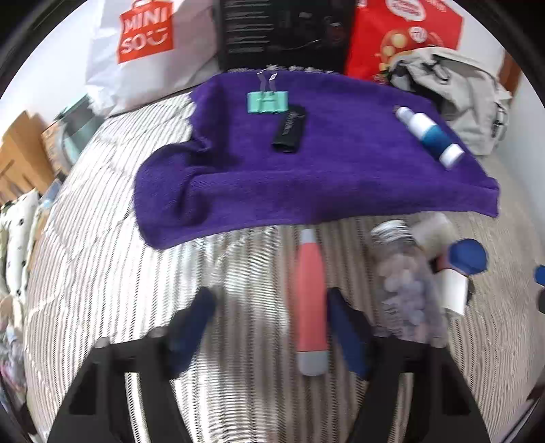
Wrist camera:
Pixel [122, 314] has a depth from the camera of 11 cm.
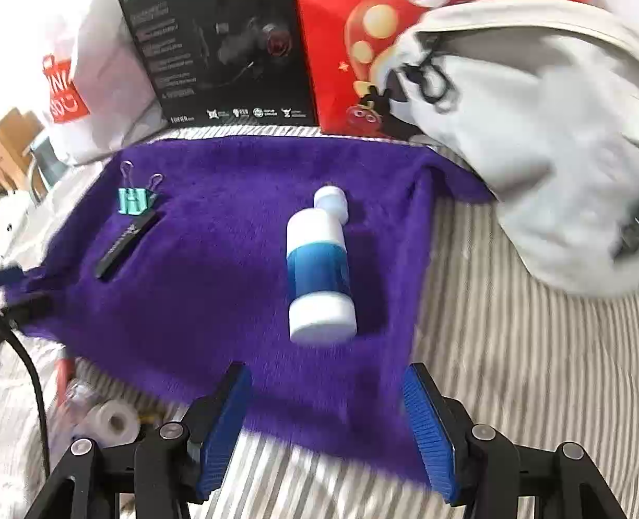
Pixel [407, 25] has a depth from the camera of 19 cm.
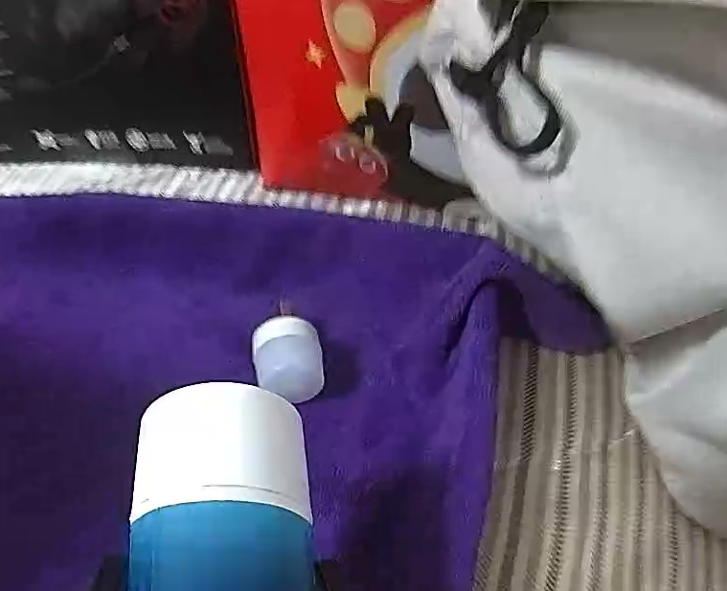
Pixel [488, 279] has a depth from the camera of 20 cm.
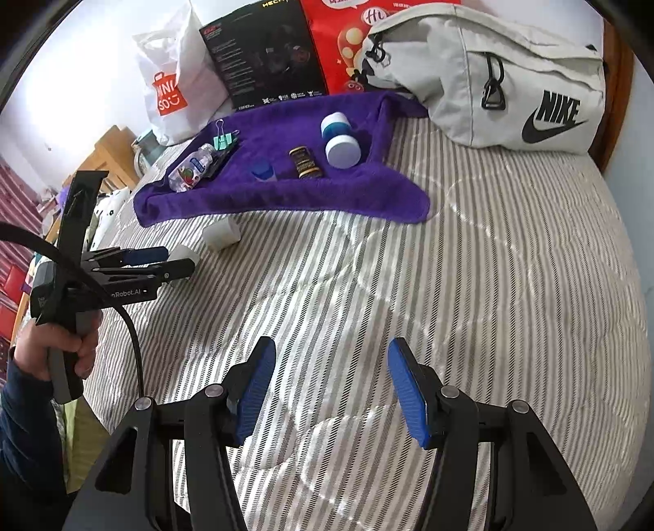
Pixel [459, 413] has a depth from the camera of 6 cm.
